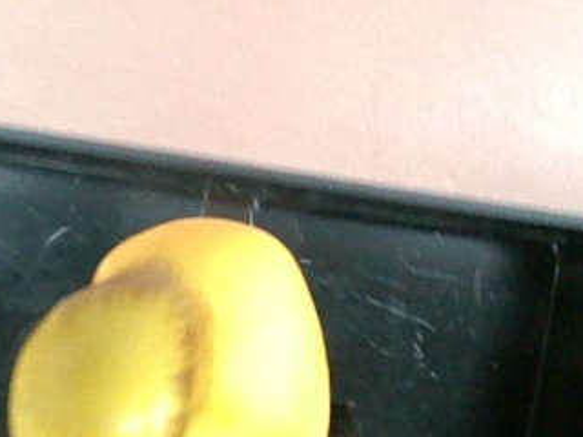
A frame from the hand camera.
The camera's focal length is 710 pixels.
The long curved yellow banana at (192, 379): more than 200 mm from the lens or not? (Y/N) N
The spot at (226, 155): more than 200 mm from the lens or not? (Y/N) Y
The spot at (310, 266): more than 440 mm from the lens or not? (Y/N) N
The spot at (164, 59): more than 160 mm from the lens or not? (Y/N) Y
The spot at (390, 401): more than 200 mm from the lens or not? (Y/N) Y
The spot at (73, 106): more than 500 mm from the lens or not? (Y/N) N
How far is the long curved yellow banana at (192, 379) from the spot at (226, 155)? 201 mm
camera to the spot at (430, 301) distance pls 302 mm
